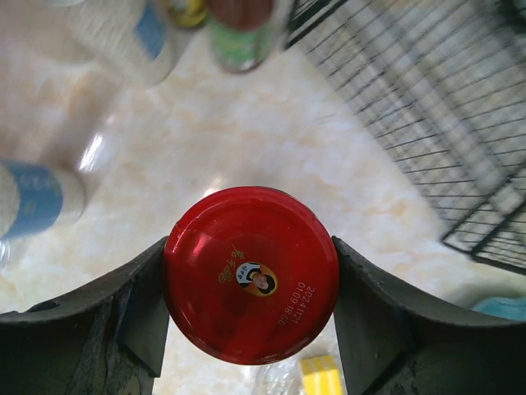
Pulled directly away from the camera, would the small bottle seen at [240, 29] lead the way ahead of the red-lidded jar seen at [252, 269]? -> Yes
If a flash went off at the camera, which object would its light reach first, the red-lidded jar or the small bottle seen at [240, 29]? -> The red-lidded jar
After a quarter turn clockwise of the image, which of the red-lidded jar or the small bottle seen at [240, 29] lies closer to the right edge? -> The small bottle
